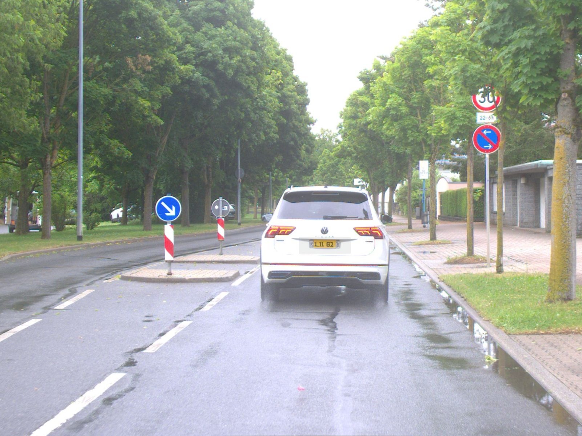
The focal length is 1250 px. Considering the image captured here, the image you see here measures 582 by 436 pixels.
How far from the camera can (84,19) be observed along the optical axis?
41841mm

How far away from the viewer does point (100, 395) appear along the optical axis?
9158mm

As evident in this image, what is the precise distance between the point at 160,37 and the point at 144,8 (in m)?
2.34

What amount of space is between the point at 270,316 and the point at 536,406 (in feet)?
24.7

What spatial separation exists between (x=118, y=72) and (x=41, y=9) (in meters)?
11.5

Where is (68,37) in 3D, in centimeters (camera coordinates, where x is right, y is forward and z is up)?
(-659, 3697, 532)

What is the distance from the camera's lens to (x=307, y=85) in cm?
7988

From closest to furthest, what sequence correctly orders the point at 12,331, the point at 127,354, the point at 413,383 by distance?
the point at 413,383, the point at 127,354, the point at 12,331

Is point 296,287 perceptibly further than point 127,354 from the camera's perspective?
Yes

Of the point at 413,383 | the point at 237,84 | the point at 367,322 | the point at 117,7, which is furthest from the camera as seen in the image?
the point at 237,84

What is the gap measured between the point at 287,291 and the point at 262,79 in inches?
1365

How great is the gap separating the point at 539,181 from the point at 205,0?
1558 centimetres

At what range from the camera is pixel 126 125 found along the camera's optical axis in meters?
53.4

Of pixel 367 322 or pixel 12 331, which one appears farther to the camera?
pixel 367 322

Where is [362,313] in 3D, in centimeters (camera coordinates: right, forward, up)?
(93, 1629, -123)

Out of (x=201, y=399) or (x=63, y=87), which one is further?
(x=63, y=87)

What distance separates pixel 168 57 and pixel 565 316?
97.2 feet

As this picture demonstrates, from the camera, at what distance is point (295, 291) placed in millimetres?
16740

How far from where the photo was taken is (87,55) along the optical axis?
40.6 metres

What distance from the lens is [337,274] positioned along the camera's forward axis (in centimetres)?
1636

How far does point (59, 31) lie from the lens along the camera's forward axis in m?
35.1

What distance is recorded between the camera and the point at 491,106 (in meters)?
25.4

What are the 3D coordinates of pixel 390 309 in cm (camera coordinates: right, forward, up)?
(128, 1603, -118)
